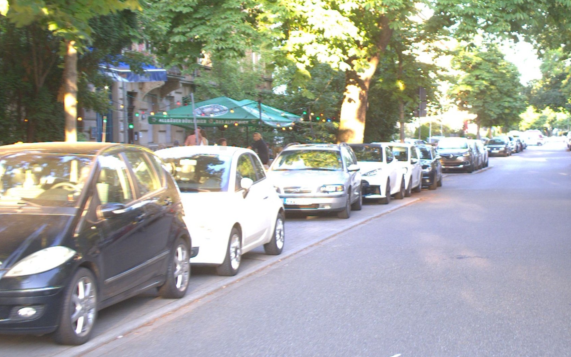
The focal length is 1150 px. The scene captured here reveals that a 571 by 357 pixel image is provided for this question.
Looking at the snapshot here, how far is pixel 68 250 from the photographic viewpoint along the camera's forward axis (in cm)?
895

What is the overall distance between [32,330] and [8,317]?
35cm

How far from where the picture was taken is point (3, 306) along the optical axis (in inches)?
345

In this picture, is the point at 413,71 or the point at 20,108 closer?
the point at 20,108

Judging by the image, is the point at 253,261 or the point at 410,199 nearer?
the point at 253,261

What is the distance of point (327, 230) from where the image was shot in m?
18.8

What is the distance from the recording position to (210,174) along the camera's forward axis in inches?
544

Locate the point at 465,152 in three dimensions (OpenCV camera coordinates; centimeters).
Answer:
(786, -112, 5021)

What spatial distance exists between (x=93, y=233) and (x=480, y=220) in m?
11.6

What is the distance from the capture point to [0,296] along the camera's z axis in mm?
8755

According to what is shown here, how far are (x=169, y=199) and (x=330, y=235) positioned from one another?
7315 mm

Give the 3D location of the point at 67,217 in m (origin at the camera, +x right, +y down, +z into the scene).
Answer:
(-1.74, 0.31, 9.21)

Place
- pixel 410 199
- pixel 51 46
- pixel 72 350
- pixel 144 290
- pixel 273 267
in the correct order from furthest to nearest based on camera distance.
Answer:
pixel 410 199
pixel 51 46
pixel 273 267
pixel 144 290
pixel 72 350

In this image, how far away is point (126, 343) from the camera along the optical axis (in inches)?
361

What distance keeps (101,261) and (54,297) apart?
743 millimetres

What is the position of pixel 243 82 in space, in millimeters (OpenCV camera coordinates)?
(-1823, -4146, 49673)

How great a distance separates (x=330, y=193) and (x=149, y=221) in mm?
11134

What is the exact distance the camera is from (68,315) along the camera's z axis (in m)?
8.89

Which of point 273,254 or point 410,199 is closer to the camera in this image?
point 273,254

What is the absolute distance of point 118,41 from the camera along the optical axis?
2095 cm

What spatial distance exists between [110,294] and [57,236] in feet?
3.52

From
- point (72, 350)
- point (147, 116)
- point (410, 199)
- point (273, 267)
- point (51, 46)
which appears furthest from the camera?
point (147, 116)

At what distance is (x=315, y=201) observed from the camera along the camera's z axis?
21.7 meters
